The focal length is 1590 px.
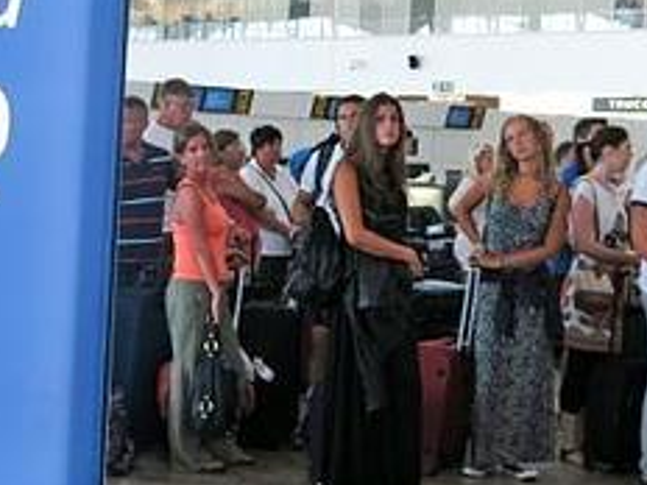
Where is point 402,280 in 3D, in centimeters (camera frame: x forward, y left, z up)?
(672, -33, -16)

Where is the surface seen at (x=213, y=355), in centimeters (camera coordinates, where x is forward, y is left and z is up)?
(712, 49, -50)

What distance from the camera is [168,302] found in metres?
7.10

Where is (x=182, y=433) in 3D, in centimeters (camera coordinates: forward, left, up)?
(732, 65, -88)

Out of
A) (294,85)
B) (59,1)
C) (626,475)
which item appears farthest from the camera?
(294,85)

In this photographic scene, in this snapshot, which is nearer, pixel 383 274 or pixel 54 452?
pixel 54 452

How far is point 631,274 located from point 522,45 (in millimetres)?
20653

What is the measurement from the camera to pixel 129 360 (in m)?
7.47

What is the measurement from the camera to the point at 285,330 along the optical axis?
804 cm

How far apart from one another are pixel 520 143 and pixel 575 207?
0.76m

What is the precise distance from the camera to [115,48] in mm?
1384

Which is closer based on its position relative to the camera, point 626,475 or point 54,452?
point 54,452

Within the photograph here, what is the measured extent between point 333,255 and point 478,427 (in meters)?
1.38

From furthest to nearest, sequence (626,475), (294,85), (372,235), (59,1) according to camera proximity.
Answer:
(294,85)
(626,475)
(372,235)
(59,1)

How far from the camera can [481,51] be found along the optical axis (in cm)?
2897

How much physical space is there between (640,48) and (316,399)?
21.2 meters

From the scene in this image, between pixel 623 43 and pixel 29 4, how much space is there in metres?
26.5

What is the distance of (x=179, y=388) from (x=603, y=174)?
2653 millimetres

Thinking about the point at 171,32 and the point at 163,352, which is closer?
the point at 163,352

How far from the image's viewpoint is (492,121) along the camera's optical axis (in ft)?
63.8

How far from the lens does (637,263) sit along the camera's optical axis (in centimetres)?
787

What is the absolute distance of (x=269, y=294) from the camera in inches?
338

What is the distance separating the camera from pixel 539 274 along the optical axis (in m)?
7.51
